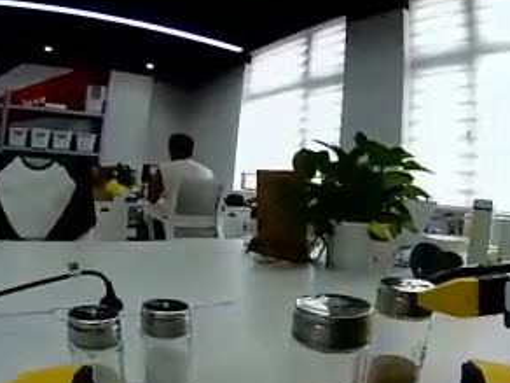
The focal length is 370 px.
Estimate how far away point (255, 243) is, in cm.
107.0
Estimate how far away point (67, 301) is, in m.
0.482
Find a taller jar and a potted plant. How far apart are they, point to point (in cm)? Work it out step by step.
Taller jar: pixel (329, 320), depth ~ 21.4 cm
Potted plant: pixel (360, 186), depth ~ 91.3 cm
Gap in the image plane ~ 21.0 cm
Depth gap = 91.3 - 21.4 = 69.9 cm
Total distance = sqrt(gap in the image plane**2 + depth gap**2) = sqrt(21.0**2 + 69.9**2) = 73.0 cm
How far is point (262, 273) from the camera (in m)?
0.847
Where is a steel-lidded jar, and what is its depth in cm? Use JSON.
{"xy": [166, 317], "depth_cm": 27.9}
